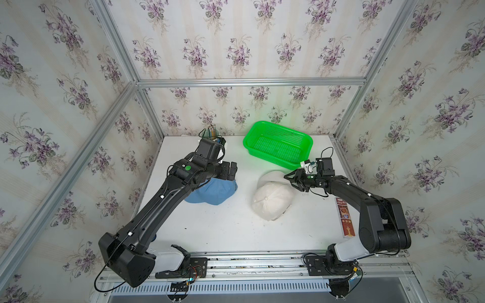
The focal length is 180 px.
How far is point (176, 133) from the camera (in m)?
1.239
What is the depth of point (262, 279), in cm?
72.2
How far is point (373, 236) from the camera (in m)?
0.446
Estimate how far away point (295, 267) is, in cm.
75.9
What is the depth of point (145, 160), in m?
1.074
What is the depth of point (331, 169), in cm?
73.7
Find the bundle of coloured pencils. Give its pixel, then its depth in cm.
(212, 128), 102.2 cm
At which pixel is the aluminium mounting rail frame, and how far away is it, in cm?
(233, 277), 73.1 cm
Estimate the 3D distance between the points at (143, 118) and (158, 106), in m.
0.112
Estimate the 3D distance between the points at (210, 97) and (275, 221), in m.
0.754
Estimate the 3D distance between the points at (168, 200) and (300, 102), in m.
0.934
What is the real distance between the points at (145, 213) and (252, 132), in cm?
82.8
